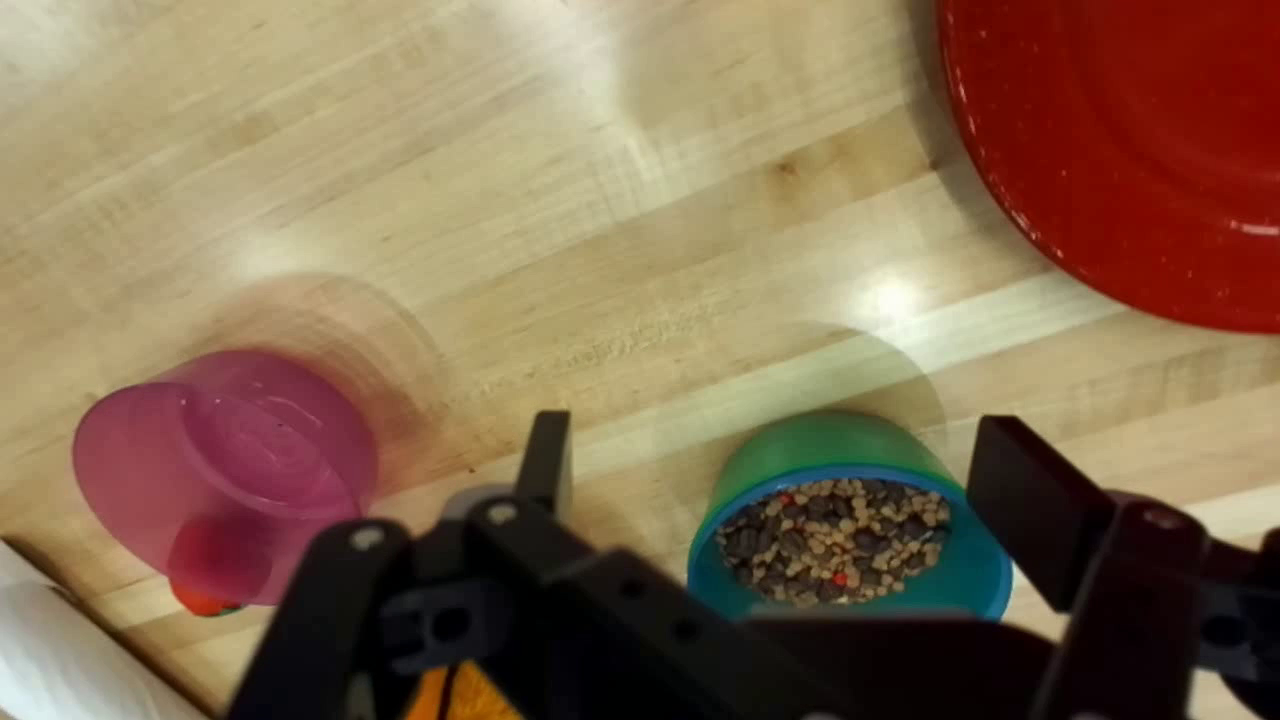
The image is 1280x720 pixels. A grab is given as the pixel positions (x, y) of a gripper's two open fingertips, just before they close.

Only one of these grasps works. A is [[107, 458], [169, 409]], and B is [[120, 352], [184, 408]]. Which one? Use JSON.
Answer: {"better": "B", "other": "slips"}

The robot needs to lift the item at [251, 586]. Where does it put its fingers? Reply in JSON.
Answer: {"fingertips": [[86, 338], [203, 436]]}

